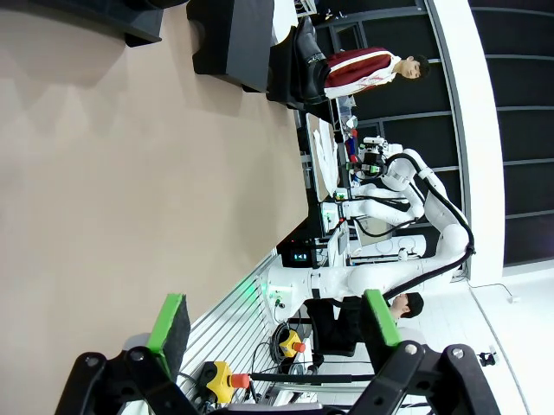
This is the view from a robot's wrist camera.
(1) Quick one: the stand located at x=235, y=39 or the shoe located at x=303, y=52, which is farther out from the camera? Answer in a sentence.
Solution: Checking the shoe located at x=303, y=52 against the stand located at x=235, y=39, the farther from the camera turns out to be the shoe.
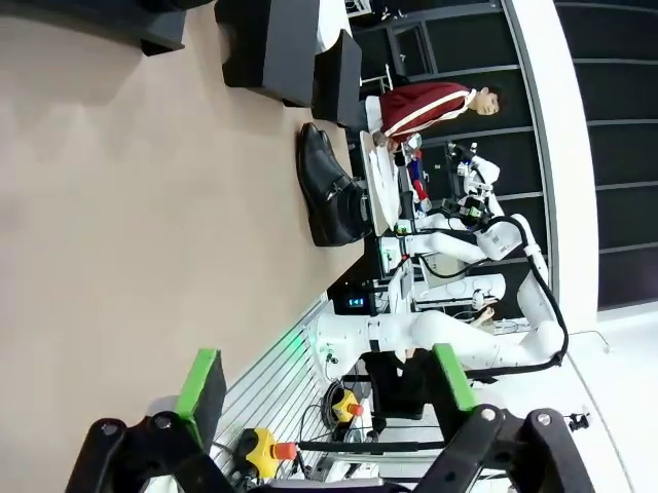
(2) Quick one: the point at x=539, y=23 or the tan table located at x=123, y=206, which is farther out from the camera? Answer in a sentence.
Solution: Checking the tan table located at x=123, y=206 against the point at x=539, y=23, the farther from the camera turns out to be the point at x=539, y=23.
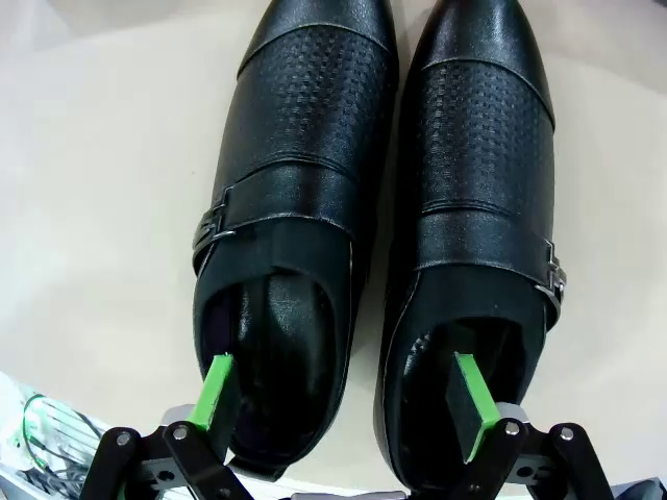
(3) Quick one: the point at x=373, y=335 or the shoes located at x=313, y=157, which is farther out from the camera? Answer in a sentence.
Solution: Checking the shoes located at x=313, y=157 against the point at x=373, y=335, the farther from the camera turns out to be the point at x=373, y=335.
